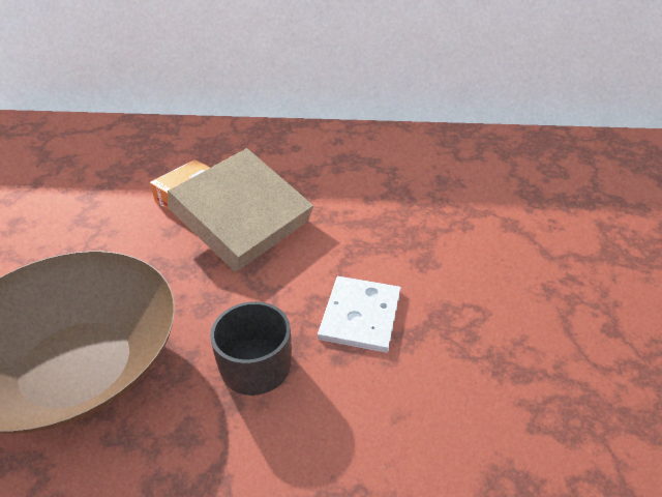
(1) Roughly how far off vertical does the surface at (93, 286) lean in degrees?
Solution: About 48°
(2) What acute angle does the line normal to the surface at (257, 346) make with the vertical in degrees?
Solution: About 0°
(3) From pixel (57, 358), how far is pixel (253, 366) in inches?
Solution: About 8.6 inches
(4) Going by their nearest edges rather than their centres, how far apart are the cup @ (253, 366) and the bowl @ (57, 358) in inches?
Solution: About 1.4 inches
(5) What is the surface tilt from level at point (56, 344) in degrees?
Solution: About 0°
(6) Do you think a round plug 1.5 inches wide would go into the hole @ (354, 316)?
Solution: No
